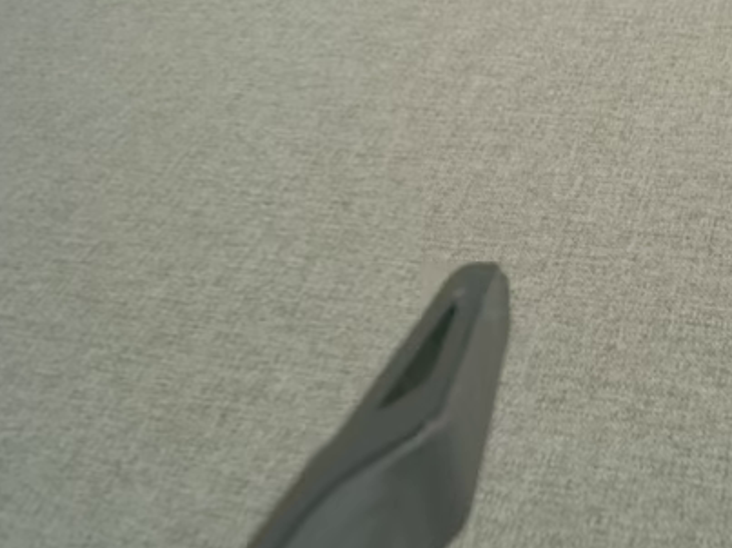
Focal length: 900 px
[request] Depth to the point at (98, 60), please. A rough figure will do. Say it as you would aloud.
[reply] Thirty-four centimetres
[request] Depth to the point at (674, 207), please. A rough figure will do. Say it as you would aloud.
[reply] Twenty-one centimetres
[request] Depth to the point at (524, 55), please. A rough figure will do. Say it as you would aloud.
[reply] Twenty-seven centimetres
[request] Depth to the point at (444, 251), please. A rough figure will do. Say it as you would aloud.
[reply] Twenty-two centimetres
